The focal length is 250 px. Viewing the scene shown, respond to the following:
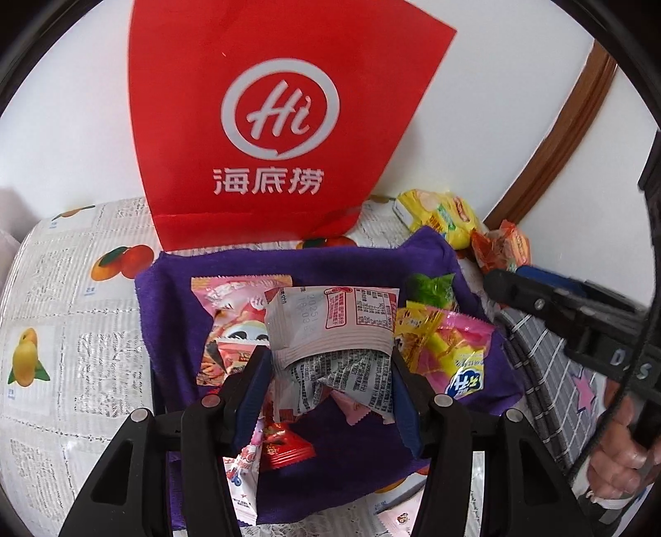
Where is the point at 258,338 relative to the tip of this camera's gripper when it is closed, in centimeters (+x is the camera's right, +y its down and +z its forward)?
(-4.4, -0.1, 2.7)

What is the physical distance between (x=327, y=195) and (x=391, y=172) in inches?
7.86

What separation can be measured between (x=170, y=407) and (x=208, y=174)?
0.588 feet

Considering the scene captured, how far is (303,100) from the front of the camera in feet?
0.47

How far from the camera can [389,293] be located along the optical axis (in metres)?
0.12

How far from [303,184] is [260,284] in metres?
0.10

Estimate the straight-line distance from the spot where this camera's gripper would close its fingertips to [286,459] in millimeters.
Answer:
87

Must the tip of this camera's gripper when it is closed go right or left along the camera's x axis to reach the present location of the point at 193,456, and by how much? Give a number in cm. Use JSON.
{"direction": "left", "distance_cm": 3.4}

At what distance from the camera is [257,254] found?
21.8 cm

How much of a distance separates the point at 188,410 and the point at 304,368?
5.2cm

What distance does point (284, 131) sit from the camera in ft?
0.53

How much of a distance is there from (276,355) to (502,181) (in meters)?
0.61

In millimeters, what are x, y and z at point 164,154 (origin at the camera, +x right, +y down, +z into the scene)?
(-123, -100, 144)

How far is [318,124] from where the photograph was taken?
0.16 metres

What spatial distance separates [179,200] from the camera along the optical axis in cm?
18.8

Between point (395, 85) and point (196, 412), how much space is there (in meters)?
0.23

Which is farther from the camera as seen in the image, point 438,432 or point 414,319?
point 414,319

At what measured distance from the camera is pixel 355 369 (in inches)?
3.83

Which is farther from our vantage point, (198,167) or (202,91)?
(198,167)

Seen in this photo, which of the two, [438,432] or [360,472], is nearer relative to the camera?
[438,432]

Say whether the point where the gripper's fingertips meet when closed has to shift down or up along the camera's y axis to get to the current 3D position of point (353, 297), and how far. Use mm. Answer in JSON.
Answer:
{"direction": "up", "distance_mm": 30}

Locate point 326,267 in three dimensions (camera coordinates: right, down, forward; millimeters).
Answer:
(0, -19, 245)

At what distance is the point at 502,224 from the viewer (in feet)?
1.34

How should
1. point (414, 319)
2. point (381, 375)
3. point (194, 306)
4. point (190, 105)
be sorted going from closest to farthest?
point (381, 375) < point (190, 105) < point (194, 306) < point (414, 319)

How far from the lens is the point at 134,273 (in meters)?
0.21

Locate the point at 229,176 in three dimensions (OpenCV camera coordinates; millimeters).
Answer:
(-80, -90, 183)

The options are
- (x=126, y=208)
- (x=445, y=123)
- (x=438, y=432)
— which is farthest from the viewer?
(x=445, y=123)
